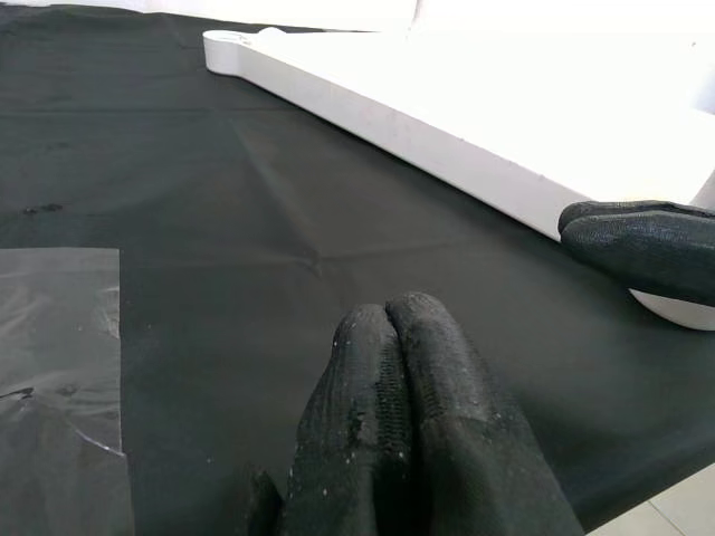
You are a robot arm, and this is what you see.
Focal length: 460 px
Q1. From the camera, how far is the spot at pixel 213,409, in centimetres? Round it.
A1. ~15 centimetres

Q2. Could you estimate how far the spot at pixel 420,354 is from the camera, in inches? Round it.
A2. ~3 inches

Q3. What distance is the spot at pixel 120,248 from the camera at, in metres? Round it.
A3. ~0.21 metres

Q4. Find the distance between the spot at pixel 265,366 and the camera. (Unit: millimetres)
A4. ~167 millimetres

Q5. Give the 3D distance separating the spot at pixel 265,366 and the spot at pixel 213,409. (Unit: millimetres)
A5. ~26 millimetres

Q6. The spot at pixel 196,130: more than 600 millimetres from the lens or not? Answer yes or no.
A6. no

